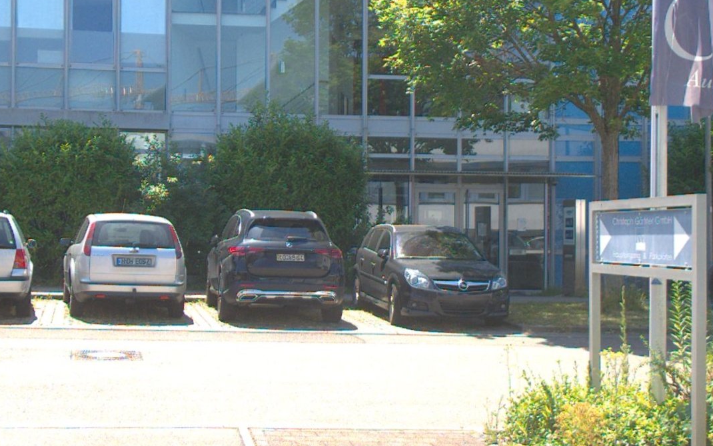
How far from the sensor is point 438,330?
15857 millimetres

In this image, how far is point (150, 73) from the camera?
2540 centimetres

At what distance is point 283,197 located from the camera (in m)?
21.6

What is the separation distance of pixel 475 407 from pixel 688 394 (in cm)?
248

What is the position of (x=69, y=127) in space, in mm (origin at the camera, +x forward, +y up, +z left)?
(21440, 1852, 5794)

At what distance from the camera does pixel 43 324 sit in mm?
14494

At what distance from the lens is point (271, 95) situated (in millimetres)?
25982

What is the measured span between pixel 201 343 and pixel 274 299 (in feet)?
8.01

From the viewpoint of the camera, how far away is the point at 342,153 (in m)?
22.5

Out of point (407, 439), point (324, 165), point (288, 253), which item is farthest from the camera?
point (324, 165)

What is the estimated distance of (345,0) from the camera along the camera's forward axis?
28194 mm

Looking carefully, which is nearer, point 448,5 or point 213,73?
point 448,5

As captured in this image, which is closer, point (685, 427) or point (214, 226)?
point (685, 427)

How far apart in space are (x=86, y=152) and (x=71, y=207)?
108 centimetres

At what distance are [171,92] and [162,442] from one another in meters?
18.9

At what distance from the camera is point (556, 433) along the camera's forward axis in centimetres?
755

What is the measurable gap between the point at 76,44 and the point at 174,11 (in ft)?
8.13

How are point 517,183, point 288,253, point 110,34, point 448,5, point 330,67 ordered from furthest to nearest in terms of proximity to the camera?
point 517,183, point 330,67, point 110,34, point 448,5, point 288,253

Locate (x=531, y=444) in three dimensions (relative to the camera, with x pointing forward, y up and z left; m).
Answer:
(7.72, -1.49, -1.23)

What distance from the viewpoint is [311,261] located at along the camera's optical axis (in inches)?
621

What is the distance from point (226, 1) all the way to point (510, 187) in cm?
979

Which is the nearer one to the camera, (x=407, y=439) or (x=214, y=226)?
(x=407, y=439)

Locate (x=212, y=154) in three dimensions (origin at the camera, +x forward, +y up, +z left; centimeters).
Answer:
(2572, 158, 346)
